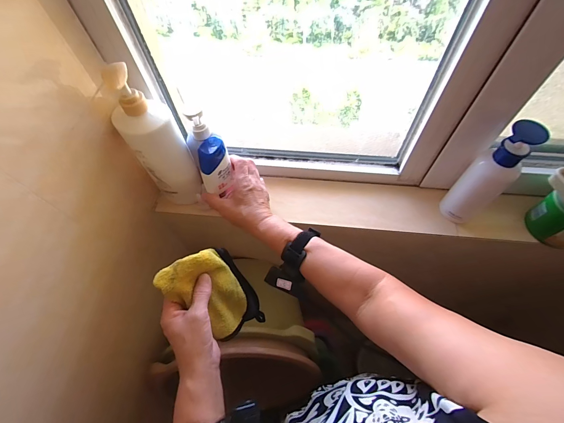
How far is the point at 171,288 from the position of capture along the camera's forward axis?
1.278ft

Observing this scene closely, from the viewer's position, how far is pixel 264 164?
23.75 inches

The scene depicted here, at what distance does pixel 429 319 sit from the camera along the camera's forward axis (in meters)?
0.304

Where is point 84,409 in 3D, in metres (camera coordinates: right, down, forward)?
(-0.310, 0.310, 0.463)

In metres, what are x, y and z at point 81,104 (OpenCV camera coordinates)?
(-0.270, -0.144, 0.389)

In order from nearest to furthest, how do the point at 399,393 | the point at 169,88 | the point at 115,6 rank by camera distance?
the point at 399,393 < the point at 115,6 < the point at 169,88

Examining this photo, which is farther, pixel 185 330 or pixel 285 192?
pixel 285 192

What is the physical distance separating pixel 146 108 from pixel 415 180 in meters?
0.494

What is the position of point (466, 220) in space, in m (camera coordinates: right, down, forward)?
(0.351, 0.016, 0.554)

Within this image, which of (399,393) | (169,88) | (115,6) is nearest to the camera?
(399,393)

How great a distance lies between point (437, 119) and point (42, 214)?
0.552 metres

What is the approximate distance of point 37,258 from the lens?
0.347 m

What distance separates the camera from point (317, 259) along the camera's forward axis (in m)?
0.423

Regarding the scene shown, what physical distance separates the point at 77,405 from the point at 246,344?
0.907 feet

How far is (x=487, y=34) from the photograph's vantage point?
33.7cm

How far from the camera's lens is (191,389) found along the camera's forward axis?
35.0cm

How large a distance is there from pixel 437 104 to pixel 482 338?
32.1 cm

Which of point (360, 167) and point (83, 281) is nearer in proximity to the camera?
point (83, 281)

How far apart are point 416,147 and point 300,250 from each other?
0.906 ft

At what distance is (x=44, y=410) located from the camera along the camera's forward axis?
15.31 inches

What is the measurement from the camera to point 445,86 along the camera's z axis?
0.404 meters

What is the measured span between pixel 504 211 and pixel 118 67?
68.5 cm

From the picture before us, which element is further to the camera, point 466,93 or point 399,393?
point 466,93
